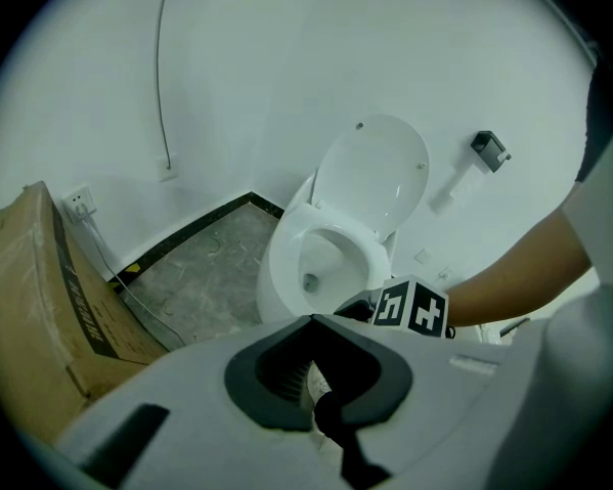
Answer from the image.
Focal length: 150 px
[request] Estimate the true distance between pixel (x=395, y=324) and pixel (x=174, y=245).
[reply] Roughly 0.886 m
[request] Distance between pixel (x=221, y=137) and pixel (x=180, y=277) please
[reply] Roughly 0.663 m
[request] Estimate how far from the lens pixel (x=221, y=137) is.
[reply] Roughly 0.567 m
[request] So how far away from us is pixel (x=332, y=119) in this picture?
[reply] Roughly 0.641 m
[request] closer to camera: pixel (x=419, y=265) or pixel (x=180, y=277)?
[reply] Pixel (x=180, y=277)
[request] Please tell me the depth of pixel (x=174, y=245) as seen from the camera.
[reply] Roughly 0.620 m
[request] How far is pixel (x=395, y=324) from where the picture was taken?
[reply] Roughly 0.133 m
